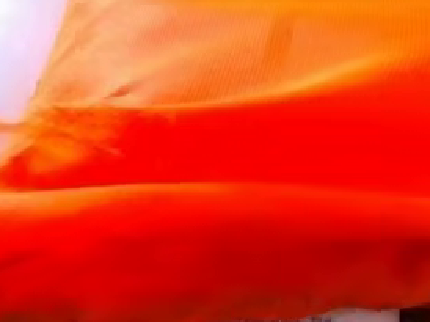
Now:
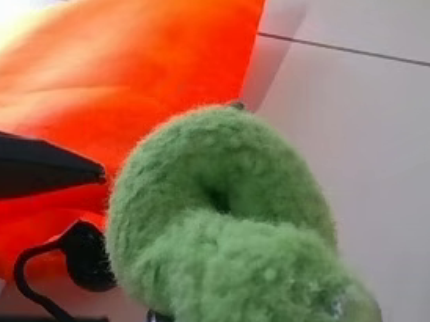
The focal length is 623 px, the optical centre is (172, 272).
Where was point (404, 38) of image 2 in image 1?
out of view
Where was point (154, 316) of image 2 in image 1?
on the gripper
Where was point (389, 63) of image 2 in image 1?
out of view
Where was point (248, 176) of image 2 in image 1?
moved
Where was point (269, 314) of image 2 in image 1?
moved
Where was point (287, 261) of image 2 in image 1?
moved
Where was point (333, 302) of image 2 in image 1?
moved
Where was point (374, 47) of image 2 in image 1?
out of view
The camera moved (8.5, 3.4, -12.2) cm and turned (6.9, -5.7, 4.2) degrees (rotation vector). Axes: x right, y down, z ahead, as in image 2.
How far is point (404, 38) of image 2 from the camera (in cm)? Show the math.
Same point in image 1: out of view, so can't triangulate
Depth ~ 26.5 cm
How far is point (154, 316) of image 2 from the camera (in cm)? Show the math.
Same point in image 1: it moves with the camera, so can't triangulate
Depth ~ 7.9 cm
